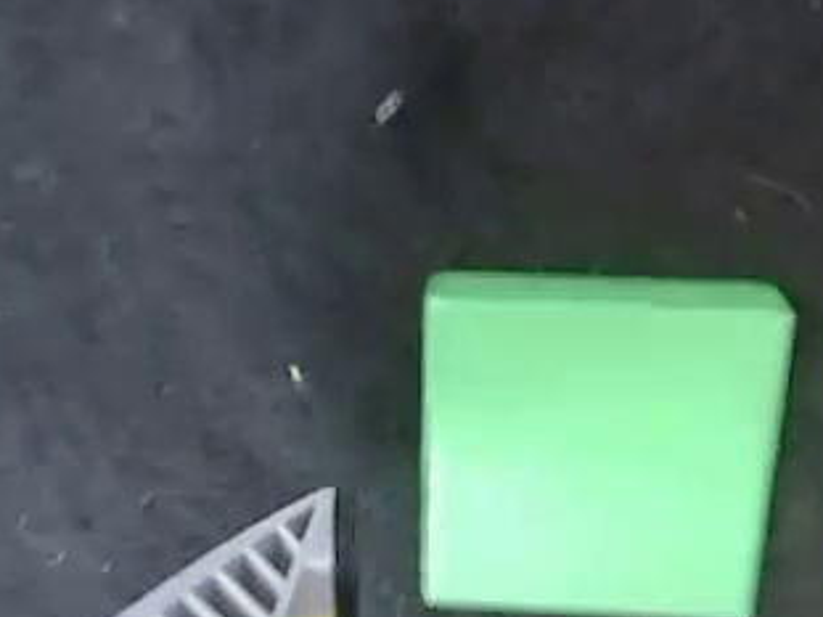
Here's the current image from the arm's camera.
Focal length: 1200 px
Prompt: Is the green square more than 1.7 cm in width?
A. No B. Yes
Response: B

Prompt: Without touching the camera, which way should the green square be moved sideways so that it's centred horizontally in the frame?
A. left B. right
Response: A

